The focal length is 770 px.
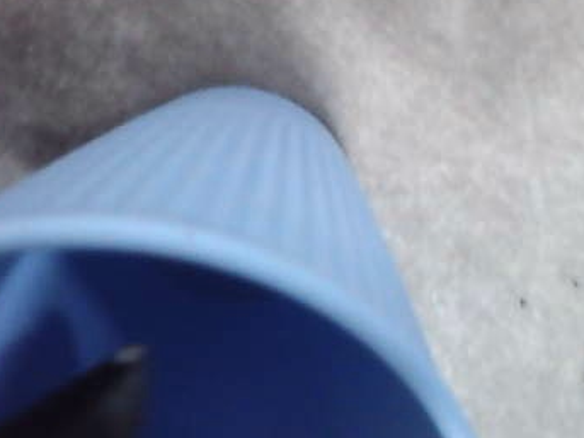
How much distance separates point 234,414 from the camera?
0.15 metres

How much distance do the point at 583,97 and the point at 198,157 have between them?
104mm

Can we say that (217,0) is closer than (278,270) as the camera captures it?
No

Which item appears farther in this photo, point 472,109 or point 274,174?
point 472,109

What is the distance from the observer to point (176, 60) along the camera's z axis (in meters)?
0.18

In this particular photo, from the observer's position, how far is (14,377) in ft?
0.44

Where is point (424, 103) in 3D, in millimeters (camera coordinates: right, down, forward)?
(31, -27, 176)

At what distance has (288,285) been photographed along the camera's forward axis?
80 mm

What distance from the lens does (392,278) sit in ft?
0.40

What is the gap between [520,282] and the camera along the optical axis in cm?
19.2

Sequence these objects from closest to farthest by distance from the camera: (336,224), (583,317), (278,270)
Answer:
(278,270) → (336,224) → (583,317)

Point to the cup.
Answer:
(242, 285)

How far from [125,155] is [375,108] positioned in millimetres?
81

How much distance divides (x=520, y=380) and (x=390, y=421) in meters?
0.10

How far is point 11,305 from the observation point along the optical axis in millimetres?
135

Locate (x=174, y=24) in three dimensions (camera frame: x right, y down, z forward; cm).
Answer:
(-2.6, -4.3, 17.3)

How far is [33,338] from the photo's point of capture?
0.14m
